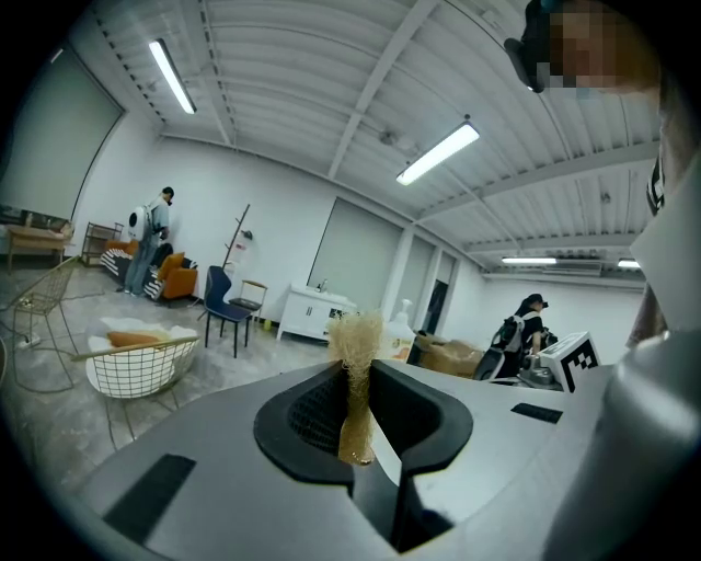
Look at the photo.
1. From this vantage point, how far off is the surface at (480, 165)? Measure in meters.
1.561
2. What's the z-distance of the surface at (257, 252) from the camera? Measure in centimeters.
248.7
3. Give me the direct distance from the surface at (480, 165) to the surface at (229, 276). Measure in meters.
3.813
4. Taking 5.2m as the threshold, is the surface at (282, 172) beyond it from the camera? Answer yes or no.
No.
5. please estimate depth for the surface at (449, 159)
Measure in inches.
66.3
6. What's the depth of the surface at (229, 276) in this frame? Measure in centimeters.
217.5
